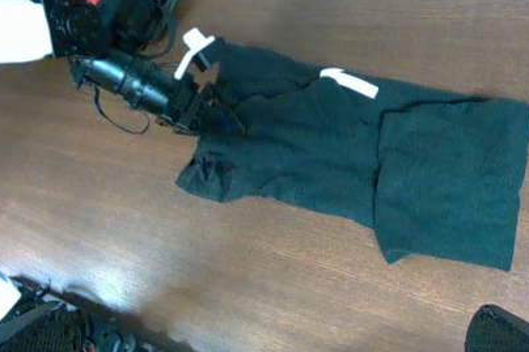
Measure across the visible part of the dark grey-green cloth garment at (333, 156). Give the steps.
Actual span: about 35.2 cm
Opposite edges: (217, 133), (517, 194)
Apparent span = sqrt((517 - 217)^2 + (194 - 133)^2) = 306 px
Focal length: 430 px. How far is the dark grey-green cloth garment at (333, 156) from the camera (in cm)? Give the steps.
Depth = focal length * actual span / apparent span = 430 * 35.2 / 306 = 49.5 cm
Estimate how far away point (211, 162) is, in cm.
56.7
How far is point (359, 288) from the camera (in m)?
0.470
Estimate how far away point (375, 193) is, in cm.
47.9
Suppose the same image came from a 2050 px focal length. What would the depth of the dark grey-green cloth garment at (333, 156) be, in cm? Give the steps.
Depth = focal length * actual span / apparent span = 2050 * 35.2 / 306 = 235.8 cm
